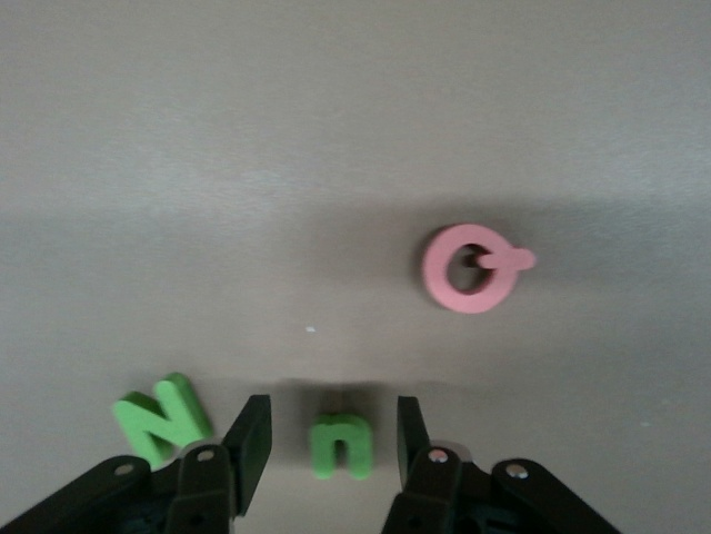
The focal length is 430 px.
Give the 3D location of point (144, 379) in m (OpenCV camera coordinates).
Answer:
(-0.089, 0.045, 0.178)

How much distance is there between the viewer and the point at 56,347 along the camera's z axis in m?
0.18

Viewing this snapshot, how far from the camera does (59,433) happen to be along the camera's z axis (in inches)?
7.26

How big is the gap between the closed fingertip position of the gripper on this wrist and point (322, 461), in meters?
0.02

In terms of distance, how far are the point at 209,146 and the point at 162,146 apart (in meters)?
0.02

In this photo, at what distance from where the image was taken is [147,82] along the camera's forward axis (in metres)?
0.16

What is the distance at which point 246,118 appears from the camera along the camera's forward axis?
0.16 metres

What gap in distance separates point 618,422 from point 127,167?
0.22 metres

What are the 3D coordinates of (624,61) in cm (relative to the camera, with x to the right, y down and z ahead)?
(9.4, -7.4, 15.0)

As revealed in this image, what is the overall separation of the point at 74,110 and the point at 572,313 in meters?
0.21

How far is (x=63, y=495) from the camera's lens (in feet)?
0.32

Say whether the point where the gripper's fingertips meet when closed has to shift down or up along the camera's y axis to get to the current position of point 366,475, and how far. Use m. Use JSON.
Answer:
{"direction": "down", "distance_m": 0.020}

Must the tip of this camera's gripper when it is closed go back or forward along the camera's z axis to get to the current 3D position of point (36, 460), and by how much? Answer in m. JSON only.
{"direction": "forward", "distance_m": 0.022}

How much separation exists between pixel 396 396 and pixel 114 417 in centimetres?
12.0

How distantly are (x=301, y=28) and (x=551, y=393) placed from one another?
16.7 cm

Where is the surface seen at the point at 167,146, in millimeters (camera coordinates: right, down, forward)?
(-74, -48, 164)

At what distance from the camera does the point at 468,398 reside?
0.17 m

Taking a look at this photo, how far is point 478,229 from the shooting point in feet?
0.50

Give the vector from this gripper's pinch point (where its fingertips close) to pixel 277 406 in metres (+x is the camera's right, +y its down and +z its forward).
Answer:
(-0.023, -0.007, 0.012)

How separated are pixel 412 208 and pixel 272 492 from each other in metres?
0.13

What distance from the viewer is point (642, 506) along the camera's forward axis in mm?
172

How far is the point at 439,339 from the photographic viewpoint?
0.551 feet
